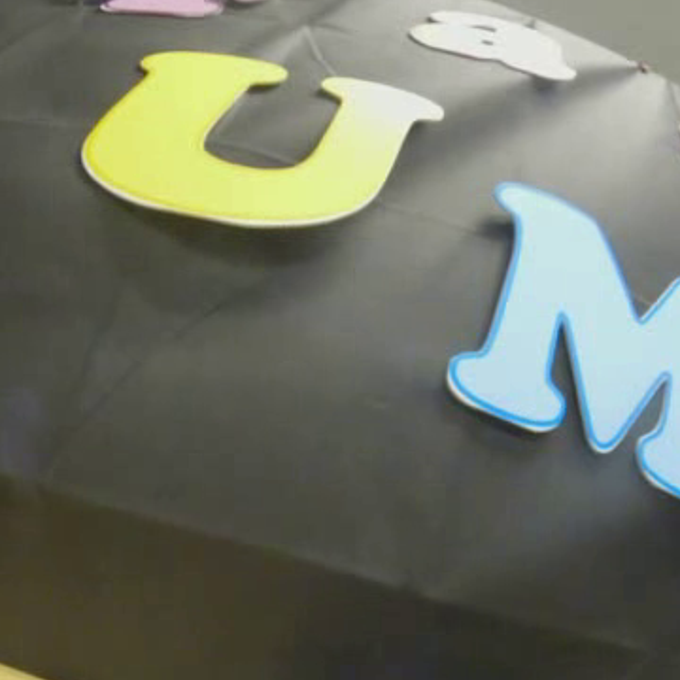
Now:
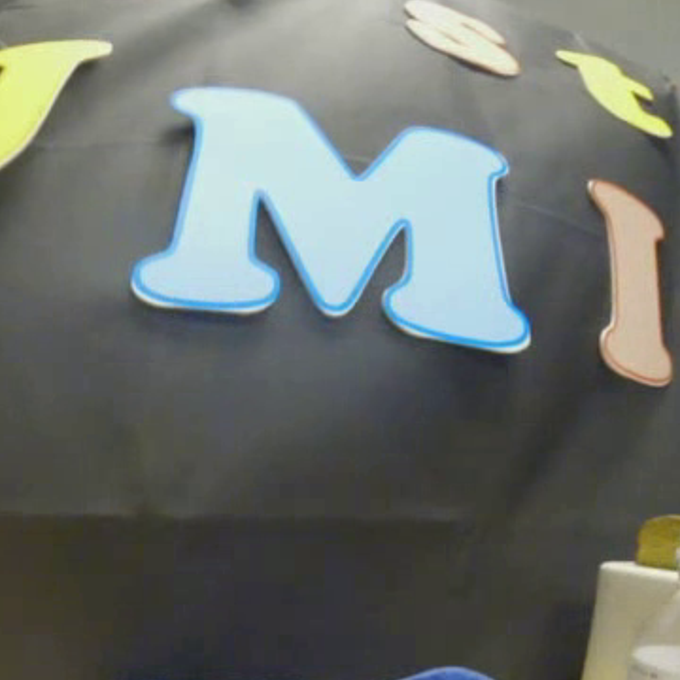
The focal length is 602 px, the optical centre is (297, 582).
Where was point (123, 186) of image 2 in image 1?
[440, 265]
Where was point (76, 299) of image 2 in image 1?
[384, 366]
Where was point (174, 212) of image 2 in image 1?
[491, 314]
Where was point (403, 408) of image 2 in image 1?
[627, 545]
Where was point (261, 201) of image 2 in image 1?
[562, 323]
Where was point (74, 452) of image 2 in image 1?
[357, 512]
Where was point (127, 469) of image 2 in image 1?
[399, 540]
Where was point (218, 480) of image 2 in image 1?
[470, 570]
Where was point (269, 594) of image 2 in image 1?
[478, 677]
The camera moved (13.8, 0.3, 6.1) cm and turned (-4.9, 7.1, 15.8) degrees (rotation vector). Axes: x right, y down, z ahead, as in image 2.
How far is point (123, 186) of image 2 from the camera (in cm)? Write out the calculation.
Match in image 1: (440, 265)
Lens distortion: too large to triangulate
Estimated depth ≈ 41.7 cm
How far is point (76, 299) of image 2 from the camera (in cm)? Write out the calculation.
Match in image 1: (384, 366)
Lens distortion: too large to triangulate
Estimated depth ≈ 42.4 cm
